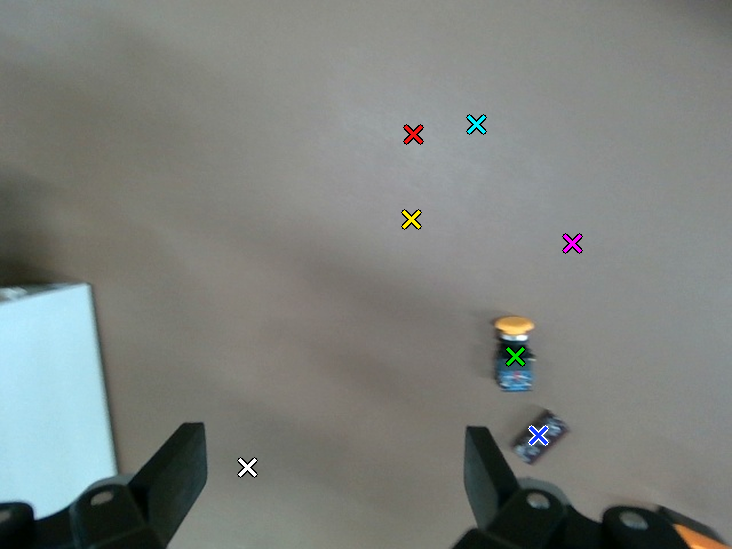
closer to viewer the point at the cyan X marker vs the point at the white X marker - The point at the cyan X marker
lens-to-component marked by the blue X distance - 51.0 cm
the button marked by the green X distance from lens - 49.4 cm
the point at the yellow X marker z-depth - 50.1 cm
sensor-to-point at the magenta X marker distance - 49.2 cm
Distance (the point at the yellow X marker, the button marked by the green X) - 19.3 cm
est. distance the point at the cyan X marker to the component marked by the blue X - 36.0 cm
